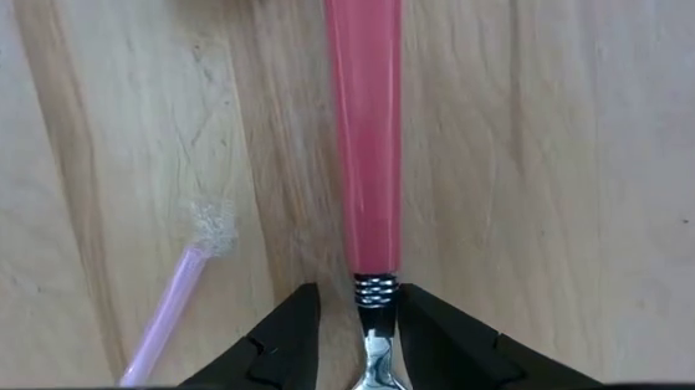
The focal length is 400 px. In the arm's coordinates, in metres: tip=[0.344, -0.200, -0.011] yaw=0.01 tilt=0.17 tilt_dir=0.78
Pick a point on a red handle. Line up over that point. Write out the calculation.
Red handle: at (364, 137)
Where the gripper would land: (353, 298)
Offset right in the picture ≈ -0.002 m
Offset up in the picture ≈ 0.043 m
Picture right, in the arm's axes = (cos(yaw), sin(yaw)) = (cos(0.01), sin(0.01)) = (1.000, 0.010)
Picture up, in the arm's axes = (-sin(yaw), cos(yaw)) = (-0.010, 1.000)
Move = offset right × picture right + offset up × picture up = -0.002 × (1.000, 0.010) + 0.043 × (-0.010, 1.000) = (-0.002, 0.043) m
New position = tip + move = (0.344, -0.200) + (-0.002, 0.043) = (0.342, -0.157) m
Length of the move = √((-0.002)² + 0.043²) = 0.043 m
Lined up to begin with (within 0.02 m)? 0.043 ≥ 0.02, so no
